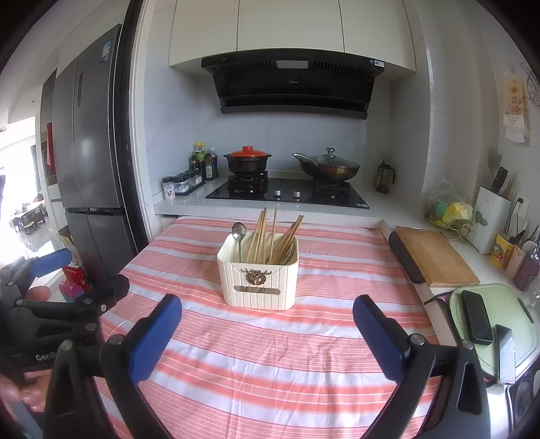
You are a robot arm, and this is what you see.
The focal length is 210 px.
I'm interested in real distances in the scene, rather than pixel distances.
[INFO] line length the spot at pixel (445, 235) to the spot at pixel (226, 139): 133.7 centimetres.
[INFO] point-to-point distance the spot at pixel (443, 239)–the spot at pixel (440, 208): 17.4 centimetres.
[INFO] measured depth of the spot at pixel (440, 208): 64.2 centimetres.
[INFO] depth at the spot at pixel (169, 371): 28.7 centimetres.
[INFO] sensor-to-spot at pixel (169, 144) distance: 96.0 centimetres.
